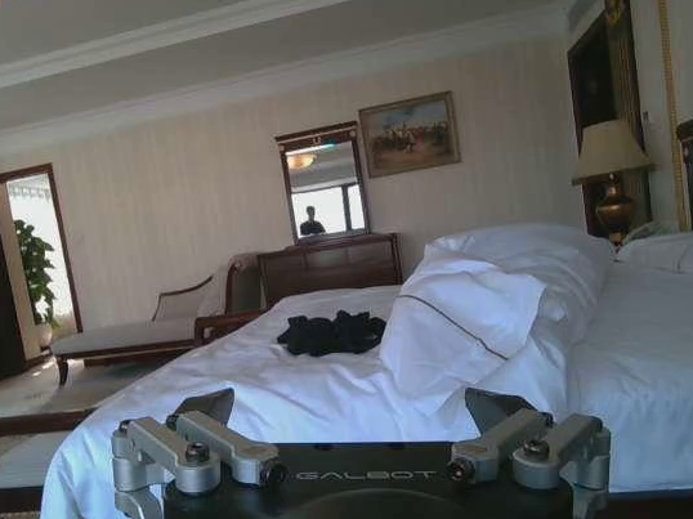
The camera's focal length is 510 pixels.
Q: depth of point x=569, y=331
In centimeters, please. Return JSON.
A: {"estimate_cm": 100.7}
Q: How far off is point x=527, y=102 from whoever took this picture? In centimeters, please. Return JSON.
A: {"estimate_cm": 434.2}
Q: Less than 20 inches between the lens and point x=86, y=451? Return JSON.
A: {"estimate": false}
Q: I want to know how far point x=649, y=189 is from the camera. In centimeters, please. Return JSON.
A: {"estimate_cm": 313.0}
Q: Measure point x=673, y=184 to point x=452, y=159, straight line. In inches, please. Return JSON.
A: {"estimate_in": 73.6}
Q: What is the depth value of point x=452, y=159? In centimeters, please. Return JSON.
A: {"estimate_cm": 444.0}
